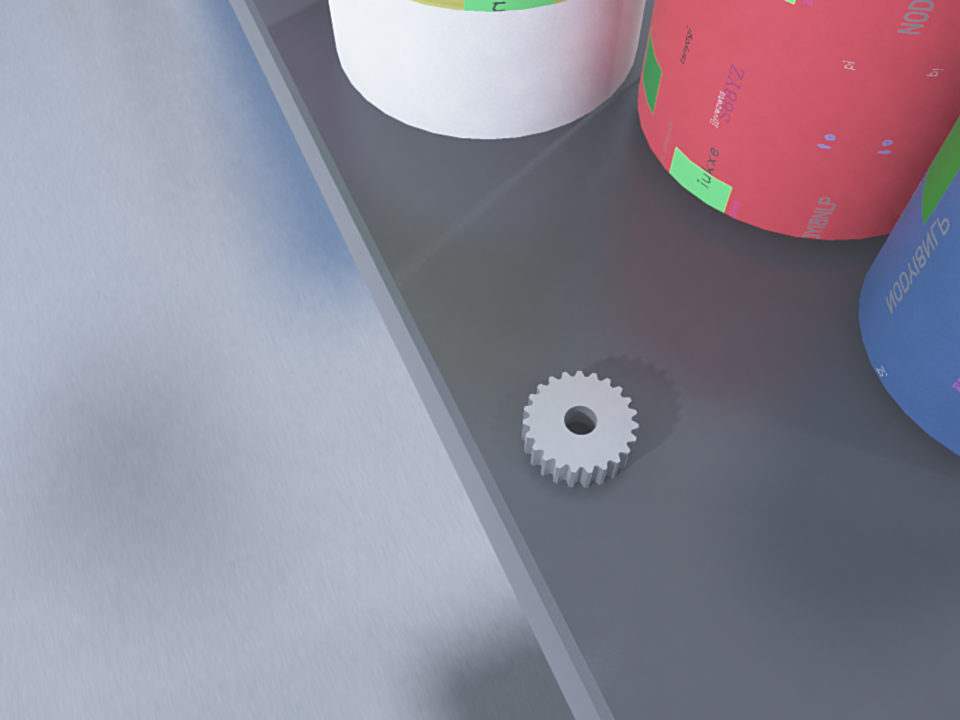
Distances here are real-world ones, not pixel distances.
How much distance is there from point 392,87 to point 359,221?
0.04m

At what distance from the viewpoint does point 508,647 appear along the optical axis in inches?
32.83

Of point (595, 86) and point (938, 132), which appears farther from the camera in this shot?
point (595, 86)

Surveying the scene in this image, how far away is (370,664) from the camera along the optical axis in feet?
2.71

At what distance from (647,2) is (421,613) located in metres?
0.68

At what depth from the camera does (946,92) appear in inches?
7.06

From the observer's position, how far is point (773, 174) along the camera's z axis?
204mm

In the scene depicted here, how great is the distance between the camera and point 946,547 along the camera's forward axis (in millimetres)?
183

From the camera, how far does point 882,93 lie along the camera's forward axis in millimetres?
179

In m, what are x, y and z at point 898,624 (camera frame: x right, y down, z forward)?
(0.080, 0.051, 0.175)

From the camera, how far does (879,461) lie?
19.3 centimetres

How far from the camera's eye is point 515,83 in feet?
0.75

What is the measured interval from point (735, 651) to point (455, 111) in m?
0.15

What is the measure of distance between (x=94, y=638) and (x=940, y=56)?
0.86 m

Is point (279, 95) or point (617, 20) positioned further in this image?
point (279, 95)

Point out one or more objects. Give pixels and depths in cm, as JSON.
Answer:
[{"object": "gear", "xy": [573, 448], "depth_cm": 18.6}]

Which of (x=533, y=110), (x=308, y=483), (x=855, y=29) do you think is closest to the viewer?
(x=855, y=29)

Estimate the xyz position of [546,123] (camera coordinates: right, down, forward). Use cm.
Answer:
(1.8, -6.3, 24.2)
